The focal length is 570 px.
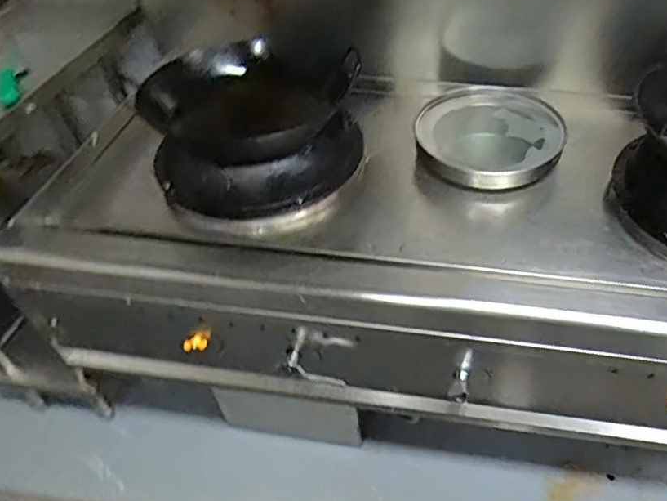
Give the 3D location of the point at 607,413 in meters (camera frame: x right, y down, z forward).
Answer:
(0.515, 0.305, 0.998)

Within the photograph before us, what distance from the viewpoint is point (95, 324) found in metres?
1.199

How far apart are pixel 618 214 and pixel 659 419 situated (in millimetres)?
394

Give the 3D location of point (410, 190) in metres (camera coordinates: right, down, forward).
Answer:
(0.163, -0.125, 1.187)

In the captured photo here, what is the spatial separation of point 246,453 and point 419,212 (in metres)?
0.878

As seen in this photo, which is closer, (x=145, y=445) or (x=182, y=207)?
(x=182, y=207)

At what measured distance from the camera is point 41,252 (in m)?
1.112

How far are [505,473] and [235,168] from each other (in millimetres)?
1006

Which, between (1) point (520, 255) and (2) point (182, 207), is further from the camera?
(2) point (182, 207)

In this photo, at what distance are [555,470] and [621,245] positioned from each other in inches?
26.92

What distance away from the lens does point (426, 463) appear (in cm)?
146.6

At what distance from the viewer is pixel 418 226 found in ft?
3.859

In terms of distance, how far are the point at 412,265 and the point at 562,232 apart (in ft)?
1.024

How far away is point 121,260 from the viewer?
1091mm

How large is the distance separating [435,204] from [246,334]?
1.504ft

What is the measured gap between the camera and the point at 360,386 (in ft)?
3.691

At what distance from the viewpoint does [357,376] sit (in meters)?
1.108

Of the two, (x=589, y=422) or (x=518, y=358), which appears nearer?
(x=518, y=358)

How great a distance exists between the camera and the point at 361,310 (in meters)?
0.947

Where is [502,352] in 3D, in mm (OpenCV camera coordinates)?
(288, 173, 931)

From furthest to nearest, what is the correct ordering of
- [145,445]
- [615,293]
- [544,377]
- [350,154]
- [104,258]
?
[145,445] > [350,154] > [104,258] > [544,377] > [615,293]

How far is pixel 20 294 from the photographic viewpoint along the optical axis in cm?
121.4

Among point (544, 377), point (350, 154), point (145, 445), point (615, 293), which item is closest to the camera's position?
point (615, 293)
